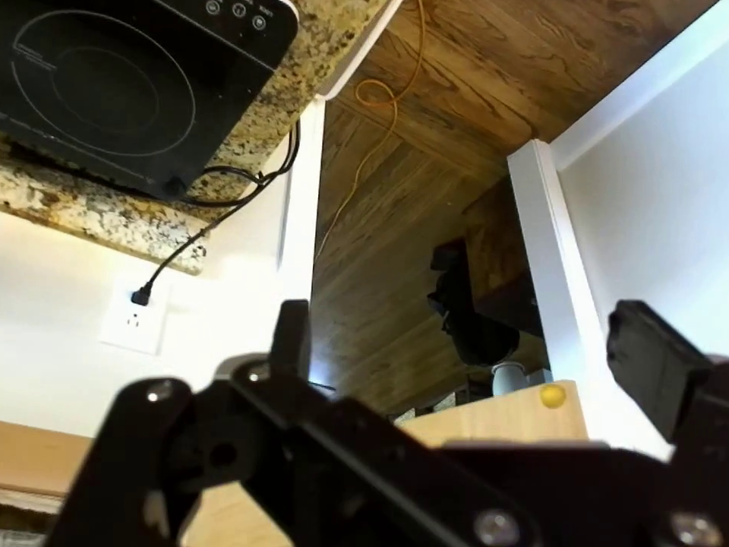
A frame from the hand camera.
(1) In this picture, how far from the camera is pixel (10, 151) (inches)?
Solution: 32.3 inches
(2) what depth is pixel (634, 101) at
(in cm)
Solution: 185.1 centimeters
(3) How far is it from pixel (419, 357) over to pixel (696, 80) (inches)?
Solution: 93.5 inches
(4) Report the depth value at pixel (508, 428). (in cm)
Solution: 26.4 centimeters
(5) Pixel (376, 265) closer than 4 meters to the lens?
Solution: Yes
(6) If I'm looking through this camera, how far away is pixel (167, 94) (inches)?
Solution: 26.6 inches
